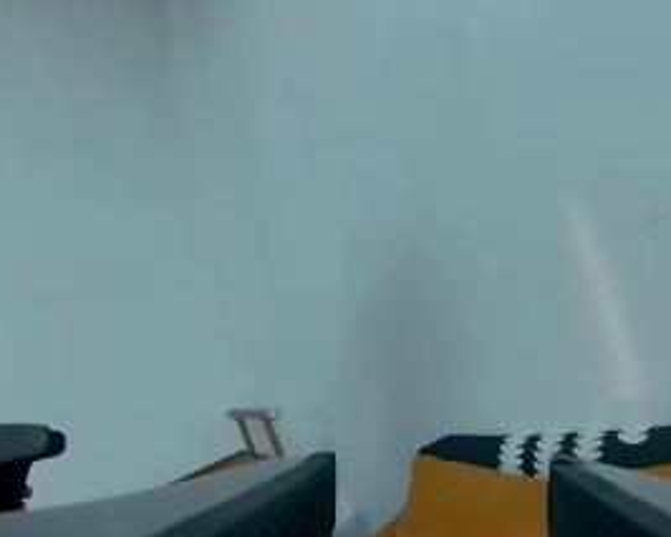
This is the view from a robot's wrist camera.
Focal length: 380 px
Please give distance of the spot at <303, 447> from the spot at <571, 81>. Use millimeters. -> About 1168 mm.
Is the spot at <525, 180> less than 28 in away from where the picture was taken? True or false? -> True.
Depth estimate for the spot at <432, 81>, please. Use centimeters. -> Somewhere near 62.5 cm.
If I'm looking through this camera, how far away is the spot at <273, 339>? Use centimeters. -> The depth is 115.8 cm.
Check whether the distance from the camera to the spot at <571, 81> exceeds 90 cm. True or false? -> False.
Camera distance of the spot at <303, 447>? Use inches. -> 45.0 in, roughly.
